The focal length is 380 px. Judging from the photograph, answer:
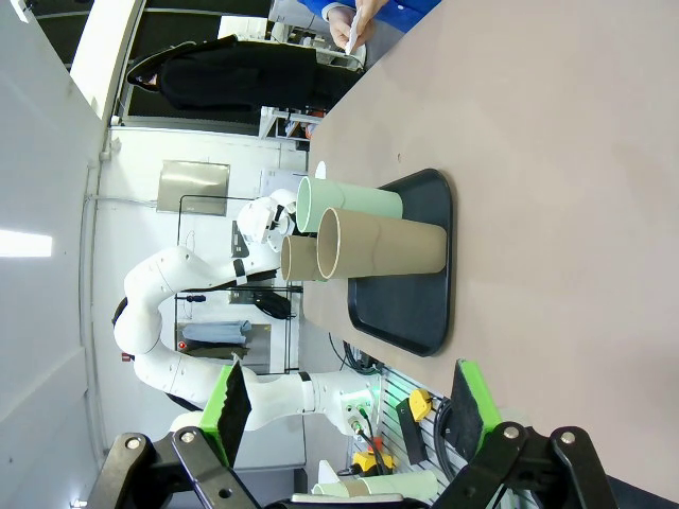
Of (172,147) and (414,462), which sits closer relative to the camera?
(414,462)

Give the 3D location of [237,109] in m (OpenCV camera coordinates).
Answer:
(-0.747, -1.124, 2.521)

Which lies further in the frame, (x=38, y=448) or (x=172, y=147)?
(x=172, y=147)

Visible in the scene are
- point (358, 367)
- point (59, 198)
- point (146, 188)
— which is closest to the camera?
point (358, 367)

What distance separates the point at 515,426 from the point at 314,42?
3.62 meters

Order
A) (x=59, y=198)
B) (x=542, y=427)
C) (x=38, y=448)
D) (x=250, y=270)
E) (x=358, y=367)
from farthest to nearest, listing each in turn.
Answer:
(x=59, y=198) > (x=38, y=448) > (x=358, y=367) > (x=250, y=270) > (x=542, y=427)

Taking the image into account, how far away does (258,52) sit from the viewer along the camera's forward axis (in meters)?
2.07

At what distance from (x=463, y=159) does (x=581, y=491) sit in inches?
17.81

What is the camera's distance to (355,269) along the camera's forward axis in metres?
0.45

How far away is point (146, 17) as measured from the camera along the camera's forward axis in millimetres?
3734

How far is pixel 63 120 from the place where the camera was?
248.4cm

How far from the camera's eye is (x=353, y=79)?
2441mm

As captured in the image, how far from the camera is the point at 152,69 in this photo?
6.730 feet

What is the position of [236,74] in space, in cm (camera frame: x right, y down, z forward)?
(-64.1, -116.7, 207.4)

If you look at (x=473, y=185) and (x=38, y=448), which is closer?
(x=473, y=185)

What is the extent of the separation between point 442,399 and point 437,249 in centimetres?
37.1

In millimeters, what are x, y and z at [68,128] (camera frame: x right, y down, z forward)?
(-2408, -1222, 2630)

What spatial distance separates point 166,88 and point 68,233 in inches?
76.68

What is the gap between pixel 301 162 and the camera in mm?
4400

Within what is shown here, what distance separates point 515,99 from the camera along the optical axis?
37.3 centimetres

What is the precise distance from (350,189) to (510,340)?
325 mm

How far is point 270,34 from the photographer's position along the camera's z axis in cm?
308.2

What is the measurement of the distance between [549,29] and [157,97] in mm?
4570
